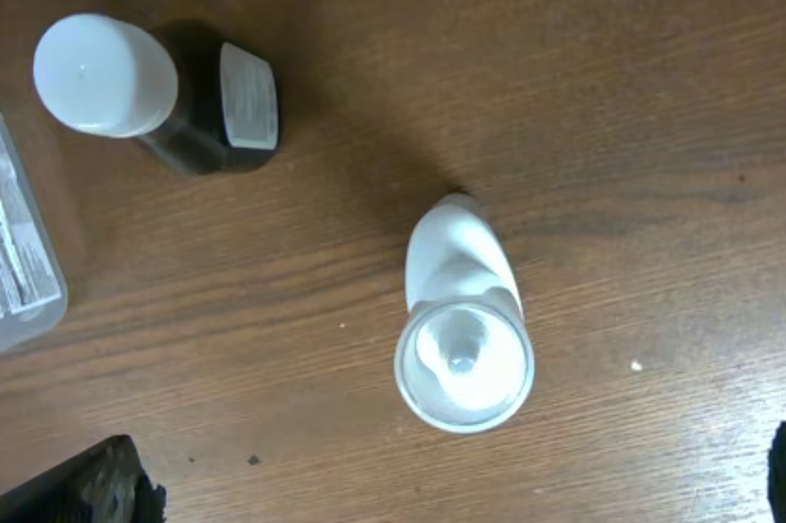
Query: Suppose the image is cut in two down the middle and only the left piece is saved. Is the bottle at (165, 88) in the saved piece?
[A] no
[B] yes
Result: B
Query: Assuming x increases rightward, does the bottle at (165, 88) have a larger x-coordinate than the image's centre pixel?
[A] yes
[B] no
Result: B
